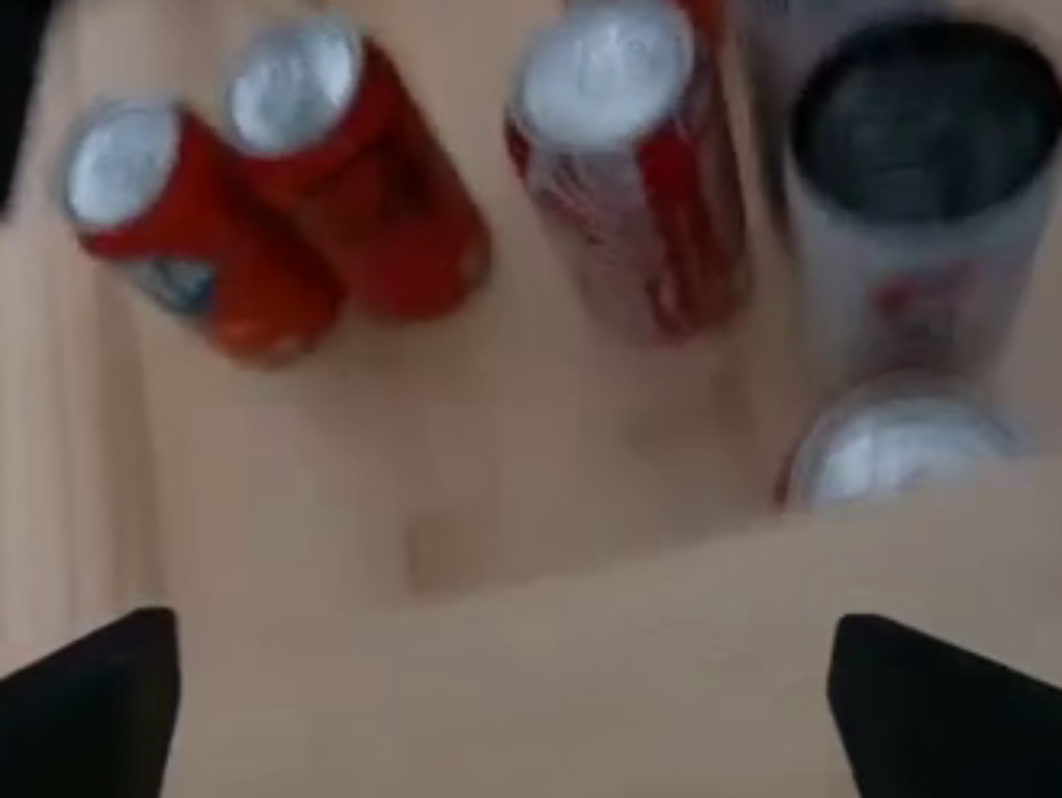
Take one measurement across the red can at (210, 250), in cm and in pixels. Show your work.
True size ≈ 12.1 cm
Edges: (81, 121), (307, 348)
Apparent size = √((307 - 81)² + (348 - 121)²) = 320 px
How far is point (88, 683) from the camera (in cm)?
8.5
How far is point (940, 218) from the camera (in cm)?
21.1
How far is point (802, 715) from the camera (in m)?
0.20
